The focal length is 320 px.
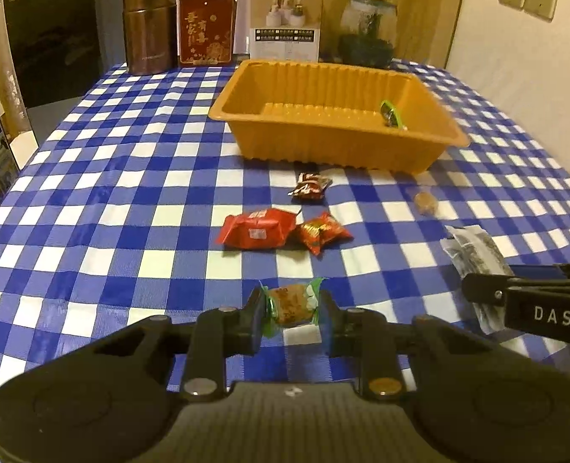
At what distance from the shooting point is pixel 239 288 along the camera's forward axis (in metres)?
0.230

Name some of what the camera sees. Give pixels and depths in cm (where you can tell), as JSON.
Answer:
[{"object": "blue-and-white checked tablecloth", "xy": [132, 188], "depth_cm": 29.7}, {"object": "small brown sweet", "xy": [291, 306], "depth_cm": 14.9}, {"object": "red box", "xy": [205, 26], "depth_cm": 50.4}, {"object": "glass jar", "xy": [366, 32]}, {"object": "white carton", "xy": [285, 20], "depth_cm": 48.4}, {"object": "orange plastic tray", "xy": [326, 91], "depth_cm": 44.0}]

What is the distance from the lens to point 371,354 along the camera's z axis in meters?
0.075

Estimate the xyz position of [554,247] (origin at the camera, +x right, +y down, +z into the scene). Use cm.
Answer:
(31.7, 2.3, 27.0)

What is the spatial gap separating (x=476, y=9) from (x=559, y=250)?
25.36 inches

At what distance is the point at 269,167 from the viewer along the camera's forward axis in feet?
1.109

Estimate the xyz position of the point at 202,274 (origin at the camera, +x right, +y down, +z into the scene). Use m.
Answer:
(-0.063, 0.033, 0.235)

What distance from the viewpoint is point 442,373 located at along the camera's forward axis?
61mm

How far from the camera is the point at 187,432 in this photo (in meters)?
0.047

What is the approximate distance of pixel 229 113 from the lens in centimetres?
31.7

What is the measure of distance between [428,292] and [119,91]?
57.1cm

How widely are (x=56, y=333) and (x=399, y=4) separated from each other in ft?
2.832

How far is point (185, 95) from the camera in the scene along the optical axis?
0.465m

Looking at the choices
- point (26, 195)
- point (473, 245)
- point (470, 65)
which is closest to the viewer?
point (473, 245)

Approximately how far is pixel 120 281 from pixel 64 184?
17.2 centimetres

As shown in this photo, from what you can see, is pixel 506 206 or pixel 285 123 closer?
pixel 285 123

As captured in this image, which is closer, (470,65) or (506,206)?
(506,206)

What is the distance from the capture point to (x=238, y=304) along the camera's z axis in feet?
0.720
